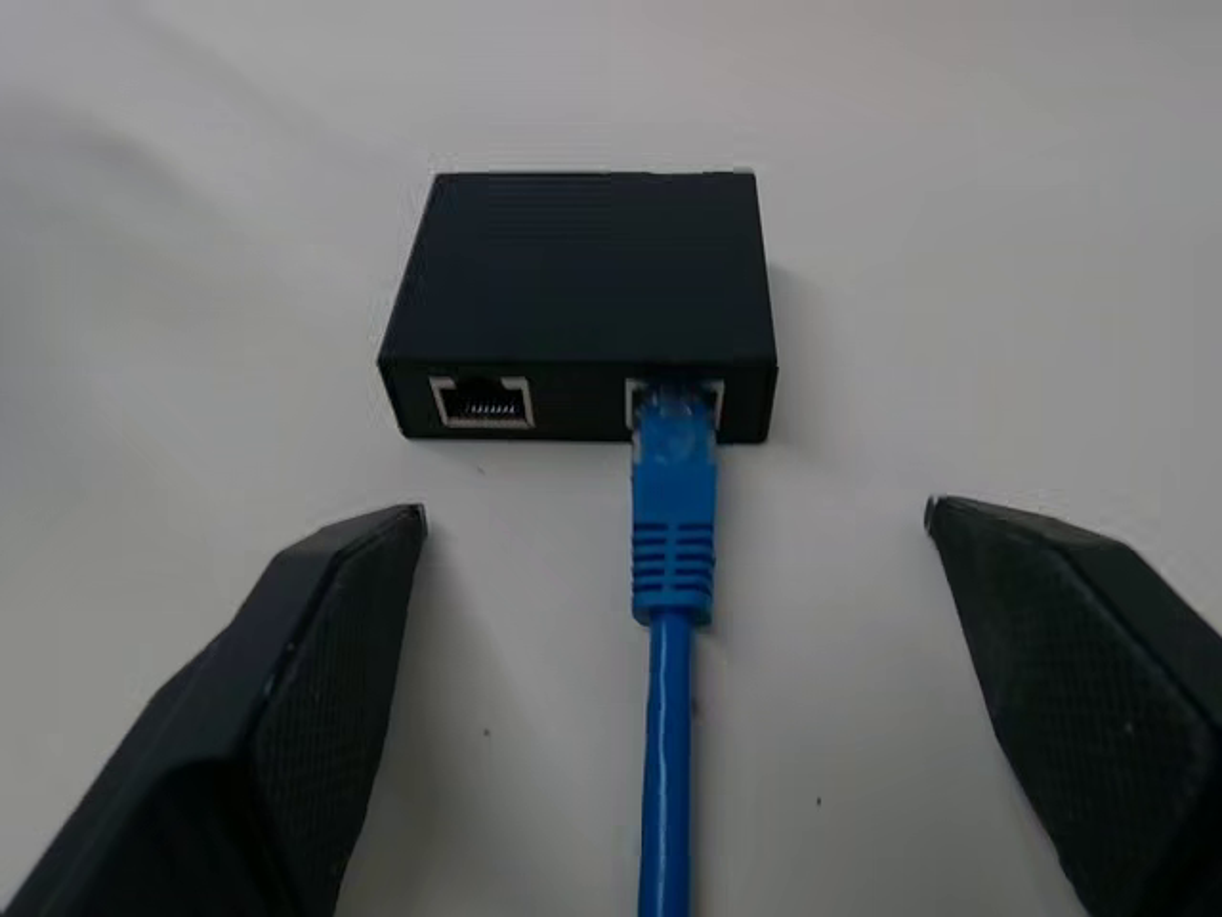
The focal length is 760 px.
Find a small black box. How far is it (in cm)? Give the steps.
Pixel: (562, 291)
Endpoints: (396, 307), (770, 307)
Size in pixels = 770 − 396 = 374 px
Physical size ≈ 5.7 cm
Depth = focal length × physical size / size in pixels = 760 × 5.7 / 374 = 11.6 cm
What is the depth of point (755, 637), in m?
0.101
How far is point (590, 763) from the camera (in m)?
0.092
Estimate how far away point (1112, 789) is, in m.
0.064
